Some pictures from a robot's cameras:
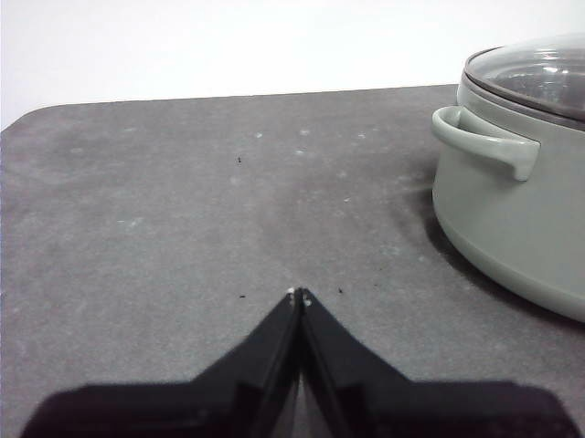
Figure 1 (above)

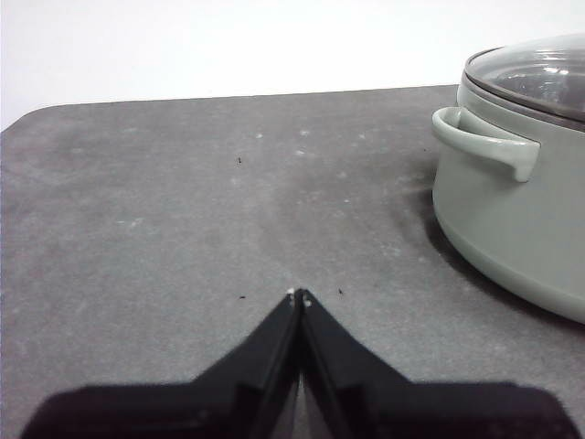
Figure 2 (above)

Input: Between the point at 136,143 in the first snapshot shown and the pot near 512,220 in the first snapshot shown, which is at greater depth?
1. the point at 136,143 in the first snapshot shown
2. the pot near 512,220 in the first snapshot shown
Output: 1. the point at 136,143 in the first snapshot shown
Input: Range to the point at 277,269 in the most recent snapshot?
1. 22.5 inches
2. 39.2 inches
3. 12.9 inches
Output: 3. 12.9 inches
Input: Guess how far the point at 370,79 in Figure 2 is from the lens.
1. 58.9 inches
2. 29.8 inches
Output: 2. 29.8 inches
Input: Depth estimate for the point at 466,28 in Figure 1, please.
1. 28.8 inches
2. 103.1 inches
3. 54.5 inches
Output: 1. 28.8 inches
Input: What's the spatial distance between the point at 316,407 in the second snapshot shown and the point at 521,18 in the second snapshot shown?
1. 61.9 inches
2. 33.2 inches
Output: 2. 33.2 inches
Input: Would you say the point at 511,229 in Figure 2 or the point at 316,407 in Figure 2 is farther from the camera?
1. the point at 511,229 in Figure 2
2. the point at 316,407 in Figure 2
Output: 1. the point at 511,229 in Figure 2
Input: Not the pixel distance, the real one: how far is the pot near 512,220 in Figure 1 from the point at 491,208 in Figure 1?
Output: 0.6 inches
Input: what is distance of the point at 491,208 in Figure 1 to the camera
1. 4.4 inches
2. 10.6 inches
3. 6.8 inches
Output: 2. 10.6 inches
